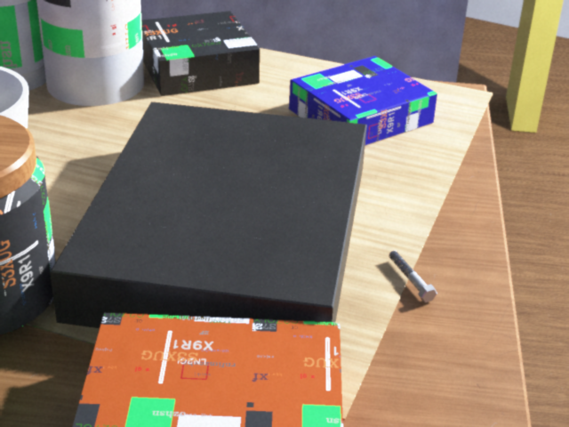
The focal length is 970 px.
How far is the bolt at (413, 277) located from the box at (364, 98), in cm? Around 18.9 cm
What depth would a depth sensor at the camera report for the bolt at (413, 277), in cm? Around 56.4 cm
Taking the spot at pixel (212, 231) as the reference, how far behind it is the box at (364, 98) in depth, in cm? Around 16.3 cm
